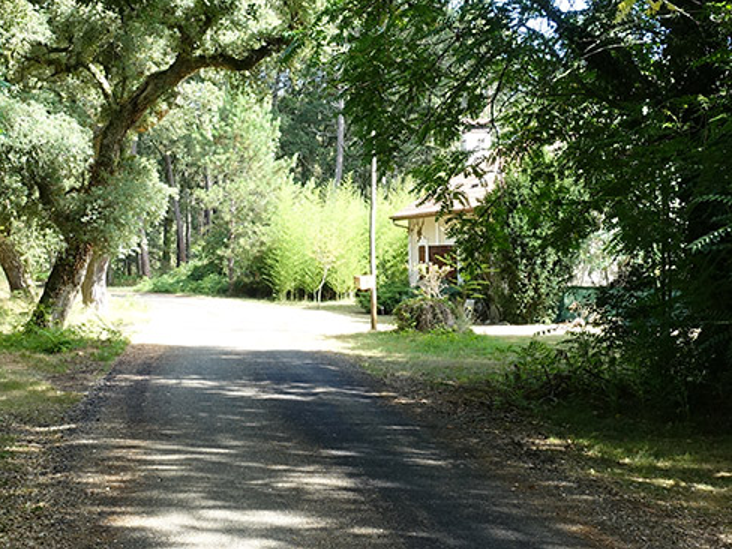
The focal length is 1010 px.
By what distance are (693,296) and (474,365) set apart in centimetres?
757

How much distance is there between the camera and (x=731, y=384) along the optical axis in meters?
10.2

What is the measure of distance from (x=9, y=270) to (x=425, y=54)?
1794 centimetres

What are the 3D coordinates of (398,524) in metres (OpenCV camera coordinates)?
(0.19, 1.55, 6.51)

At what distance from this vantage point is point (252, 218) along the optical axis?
4581cm

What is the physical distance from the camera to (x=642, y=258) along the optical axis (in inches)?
418

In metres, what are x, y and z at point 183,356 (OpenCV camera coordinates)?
(-3.25, 1.42, 17.96)

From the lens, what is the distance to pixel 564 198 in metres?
11.0

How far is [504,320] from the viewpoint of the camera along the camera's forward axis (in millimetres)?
27796

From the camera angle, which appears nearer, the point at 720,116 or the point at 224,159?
the point at 720,116

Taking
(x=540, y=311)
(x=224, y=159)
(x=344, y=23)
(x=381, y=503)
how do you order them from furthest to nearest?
(x=224, y=159)
(x=540, y=311)
(x=344, y=23)
(x=381, y=503)

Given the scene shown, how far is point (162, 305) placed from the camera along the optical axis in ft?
120

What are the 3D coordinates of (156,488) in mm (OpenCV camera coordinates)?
(-1519, 1526, 7390)

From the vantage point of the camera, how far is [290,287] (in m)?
41.7

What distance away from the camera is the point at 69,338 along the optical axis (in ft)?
59.0

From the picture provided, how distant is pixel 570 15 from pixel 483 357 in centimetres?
860

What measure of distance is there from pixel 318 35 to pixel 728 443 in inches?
275

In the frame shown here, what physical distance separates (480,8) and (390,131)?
176 cm

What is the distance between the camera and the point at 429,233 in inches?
1433

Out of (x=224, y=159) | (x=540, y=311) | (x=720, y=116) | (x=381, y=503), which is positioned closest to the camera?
(x=381, y=503)

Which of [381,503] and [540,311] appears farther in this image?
[540,311]

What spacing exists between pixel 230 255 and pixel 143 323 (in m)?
21.6
